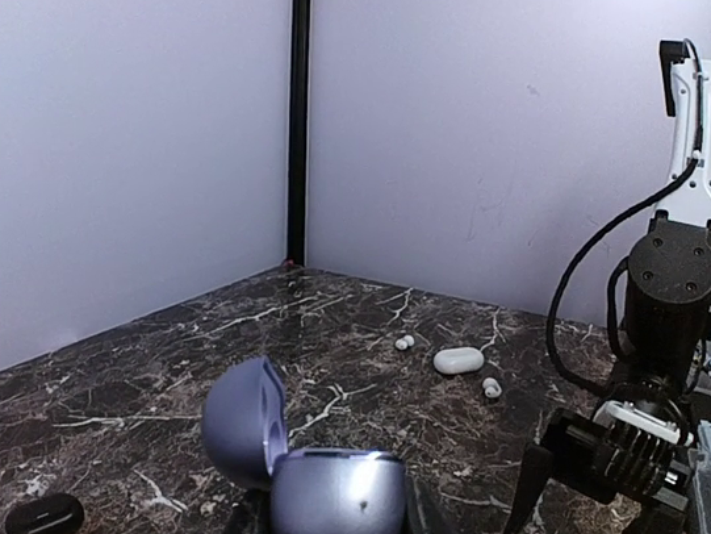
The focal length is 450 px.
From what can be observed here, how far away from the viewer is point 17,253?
1.602 ft

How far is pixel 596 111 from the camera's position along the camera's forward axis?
69.0 cm

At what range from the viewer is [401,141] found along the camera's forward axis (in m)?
0.888

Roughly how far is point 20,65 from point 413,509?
0.657 metres

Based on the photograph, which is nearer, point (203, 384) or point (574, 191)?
point (203, 384)

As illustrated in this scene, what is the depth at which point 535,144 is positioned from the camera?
75.9 cm

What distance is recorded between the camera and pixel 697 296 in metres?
0.194

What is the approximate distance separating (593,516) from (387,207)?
2.393 feet

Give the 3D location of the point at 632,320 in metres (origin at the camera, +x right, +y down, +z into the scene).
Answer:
(0.165, 0.031, 0.233)

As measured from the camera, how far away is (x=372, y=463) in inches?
3.08

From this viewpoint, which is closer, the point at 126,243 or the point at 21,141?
the point at 21,141

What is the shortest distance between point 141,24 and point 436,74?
1.799ft

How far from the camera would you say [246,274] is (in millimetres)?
936

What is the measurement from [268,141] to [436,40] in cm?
41.0

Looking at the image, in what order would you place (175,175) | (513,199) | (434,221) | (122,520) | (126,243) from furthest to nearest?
(434,221) → (513,199) → (175,175) → (126,243) → (122,520)

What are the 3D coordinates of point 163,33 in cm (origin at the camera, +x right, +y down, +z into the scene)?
(-31.4, -39.1, 63.4)

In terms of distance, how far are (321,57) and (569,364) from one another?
0.798m

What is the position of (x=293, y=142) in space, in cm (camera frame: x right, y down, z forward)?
(-13.9, -28.3, 99.3)

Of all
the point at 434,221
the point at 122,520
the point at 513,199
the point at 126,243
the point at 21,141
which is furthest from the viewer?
the point at 434,221

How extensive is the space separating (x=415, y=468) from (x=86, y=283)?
21.05 inches

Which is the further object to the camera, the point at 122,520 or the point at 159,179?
the point at 159,179

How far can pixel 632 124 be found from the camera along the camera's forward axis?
26.07 inches

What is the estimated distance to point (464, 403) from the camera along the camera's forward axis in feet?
1.581
